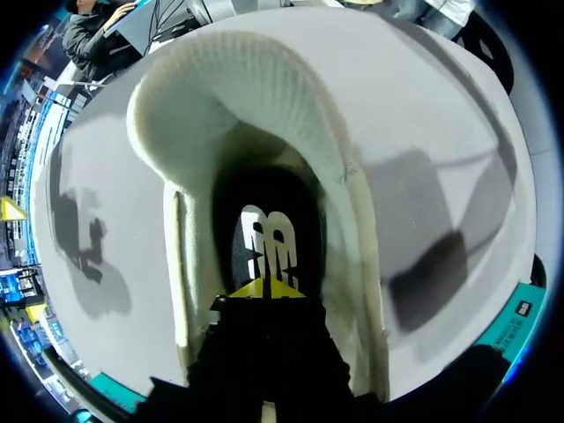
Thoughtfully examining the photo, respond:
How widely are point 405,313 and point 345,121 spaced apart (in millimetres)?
193

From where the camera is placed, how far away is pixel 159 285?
15.0 cm

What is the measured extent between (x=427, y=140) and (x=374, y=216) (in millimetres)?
106

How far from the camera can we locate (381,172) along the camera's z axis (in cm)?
13.7

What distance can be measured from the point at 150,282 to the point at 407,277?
25.2 cm

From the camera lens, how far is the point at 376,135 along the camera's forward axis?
0.137m

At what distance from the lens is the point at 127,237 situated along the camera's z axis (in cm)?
15.3

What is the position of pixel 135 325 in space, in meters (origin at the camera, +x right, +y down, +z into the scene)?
(-0.180, 0.147, 0.152)

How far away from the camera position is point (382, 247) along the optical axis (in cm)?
13.6

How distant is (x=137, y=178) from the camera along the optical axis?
0.153 meters

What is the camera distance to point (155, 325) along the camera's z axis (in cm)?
15.0

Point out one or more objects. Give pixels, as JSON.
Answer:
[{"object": "insole", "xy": [265, 248]}]

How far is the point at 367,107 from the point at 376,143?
36mm

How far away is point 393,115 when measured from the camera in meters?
0.136

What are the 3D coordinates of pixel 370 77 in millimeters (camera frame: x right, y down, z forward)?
(98, -139, 138)
